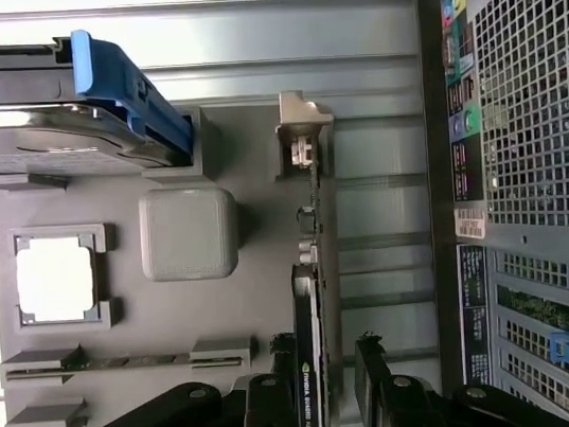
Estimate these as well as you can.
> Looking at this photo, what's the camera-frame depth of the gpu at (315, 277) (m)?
0.19 metres
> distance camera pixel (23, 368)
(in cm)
24 centimetres
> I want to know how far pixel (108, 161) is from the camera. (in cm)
19 centimetres
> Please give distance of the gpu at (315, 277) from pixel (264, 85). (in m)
0.14 metres
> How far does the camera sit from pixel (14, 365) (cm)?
24 centimetres
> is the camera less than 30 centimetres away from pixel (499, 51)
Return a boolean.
true
